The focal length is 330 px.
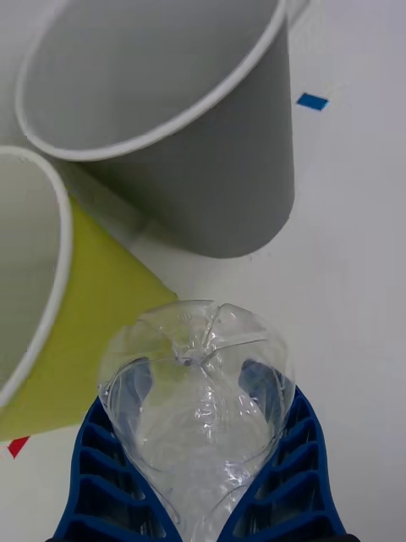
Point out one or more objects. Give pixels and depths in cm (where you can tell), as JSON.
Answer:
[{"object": "PET bottle", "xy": [200, 380]}, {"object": "gray bin", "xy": [204, 143], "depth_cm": 19.5}, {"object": "light green bin", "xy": [79, 340], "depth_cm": 19.6}]

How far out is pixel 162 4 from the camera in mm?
293

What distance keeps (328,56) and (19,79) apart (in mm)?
380

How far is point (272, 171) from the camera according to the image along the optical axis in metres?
0.27

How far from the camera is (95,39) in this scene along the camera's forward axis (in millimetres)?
292

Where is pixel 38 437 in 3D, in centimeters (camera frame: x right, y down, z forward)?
(-20.0, 20.2, 40.4)

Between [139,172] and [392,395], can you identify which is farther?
[392,395]

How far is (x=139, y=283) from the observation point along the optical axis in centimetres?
28.1

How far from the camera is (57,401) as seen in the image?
0.20 meters

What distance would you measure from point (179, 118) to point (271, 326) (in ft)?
0.77

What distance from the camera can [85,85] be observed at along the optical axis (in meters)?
0.30

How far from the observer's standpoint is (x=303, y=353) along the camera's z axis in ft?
1.06

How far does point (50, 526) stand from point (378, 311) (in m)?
0.41

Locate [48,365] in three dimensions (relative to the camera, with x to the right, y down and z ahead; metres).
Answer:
(-0.081, 0.049, 0.175)

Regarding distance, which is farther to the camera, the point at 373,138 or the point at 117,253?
the point at 373,138

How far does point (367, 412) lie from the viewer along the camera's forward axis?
0.938ft

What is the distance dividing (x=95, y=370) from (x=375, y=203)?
313mm

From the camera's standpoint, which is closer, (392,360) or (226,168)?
(226,168)
